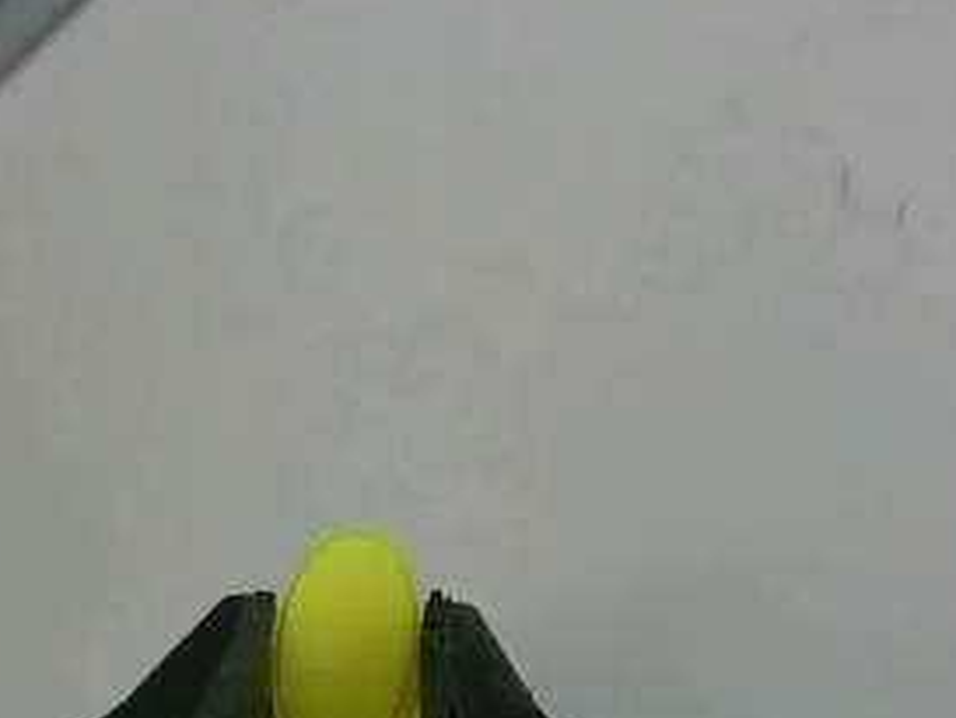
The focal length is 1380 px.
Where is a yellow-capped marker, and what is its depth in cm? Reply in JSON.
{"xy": [344, 639], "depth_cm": 13.1}
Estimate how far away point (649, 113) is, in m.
0.41
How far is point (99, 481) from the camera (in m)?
0.48
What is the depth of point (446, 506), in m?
0.43
